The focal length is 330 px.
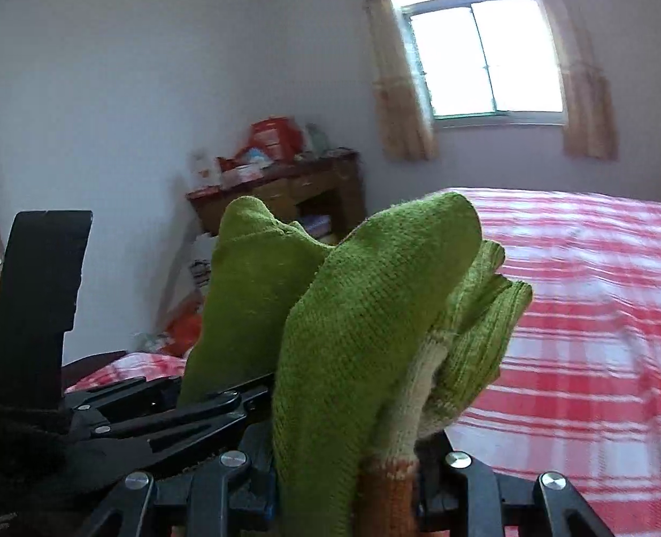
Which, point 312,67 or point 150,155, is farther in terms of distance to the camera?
point 312,67

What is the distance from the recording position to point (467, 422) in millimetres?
270

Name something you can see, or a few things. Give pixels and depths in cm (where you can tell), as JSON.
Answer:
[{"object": "ribbed cuff", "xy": [489, 317]}, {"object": "garment", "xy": [366, 328], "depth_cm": 8.0}]

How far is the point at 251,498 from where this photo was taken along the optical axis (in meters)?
0.062

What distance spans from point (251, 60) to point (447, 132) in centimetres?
163.9

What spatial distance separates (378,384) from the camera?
0.075 metres

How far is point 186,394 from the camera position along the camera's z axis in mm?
150

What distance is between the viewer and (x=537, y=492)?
0.174 ft

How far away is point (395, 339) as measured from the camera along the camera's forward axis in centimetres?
7.8

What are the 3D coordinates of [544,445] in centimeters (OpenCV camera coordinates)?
(19.3, 15.3, 21.8)

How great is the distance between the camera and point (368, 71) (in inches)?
84.95

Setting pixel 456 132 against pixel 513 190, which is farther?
pixel 456 132

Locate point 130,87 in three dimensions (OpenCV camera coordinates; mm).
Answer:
(-1220, -1161, 1530)

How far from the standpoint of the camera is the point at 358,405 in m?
0.073

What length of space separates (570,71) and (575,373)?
207.0cm

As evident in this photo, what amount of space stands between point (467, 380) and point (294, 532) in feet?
0.217

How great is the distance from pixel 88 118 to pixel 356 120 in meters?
1.873

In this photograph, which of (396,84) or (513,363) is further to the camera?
(396,84)
